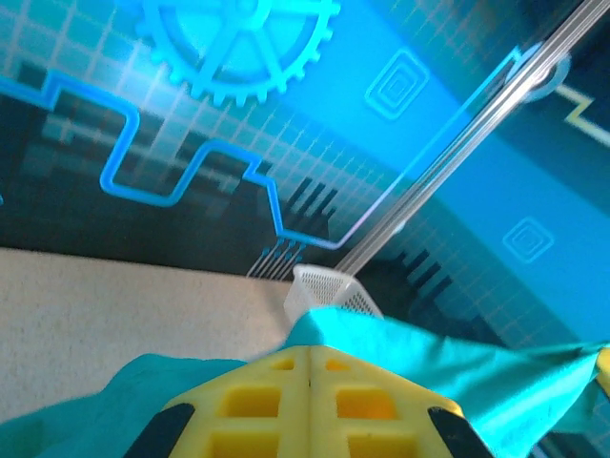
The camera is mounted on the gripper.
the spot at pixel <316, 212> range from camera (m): 0.846
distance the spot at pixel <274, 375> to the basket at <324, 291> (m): 0.916
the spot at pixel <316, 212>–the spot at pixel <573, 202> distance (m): 0.511
